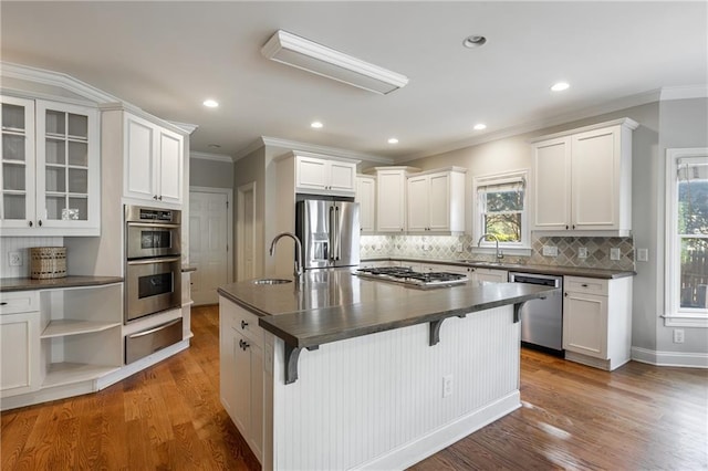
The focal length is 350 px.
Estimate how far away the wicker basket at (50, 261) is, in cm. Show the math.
Opposite edges: (28, 263), (67, 263)
Physical span ≈ 31.2 cm
Span in the image = 67 - 28 = 39 px
Distance from the camera = focal length * physical span / span in the image = 350 * 31.2 / 39 = 280.0 cm
